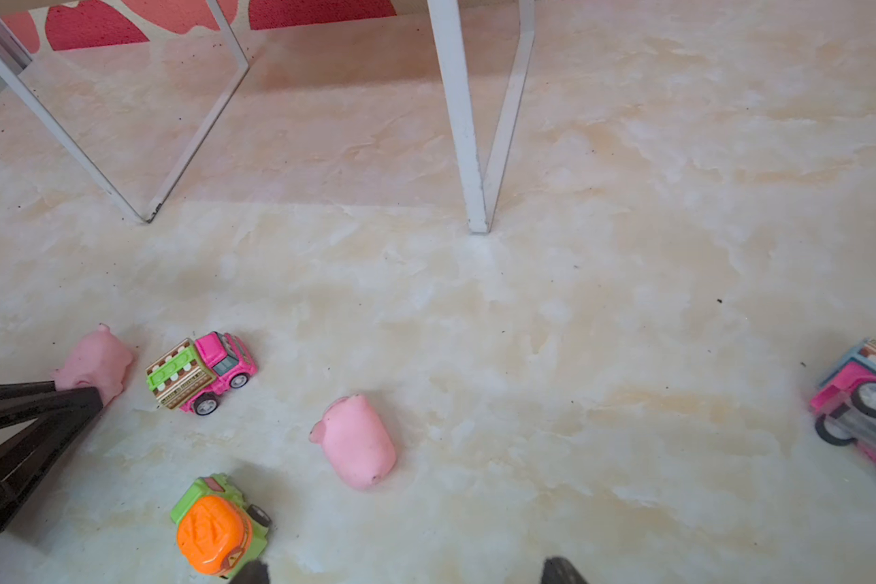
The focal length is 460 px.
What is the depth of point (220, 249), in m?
0.343
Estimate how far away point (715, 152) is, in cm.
27.7
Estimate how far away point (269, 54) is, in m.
0.478
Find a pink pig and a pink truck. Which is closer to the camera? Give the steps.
Pink pig: pixel (353, 439), depth ≈ 21.4 cm
Pink truck: pixel (208, 365), depth ≈ 25.5 cm
Compare the depths: 21.4 < 25.5
Closer: pink pig
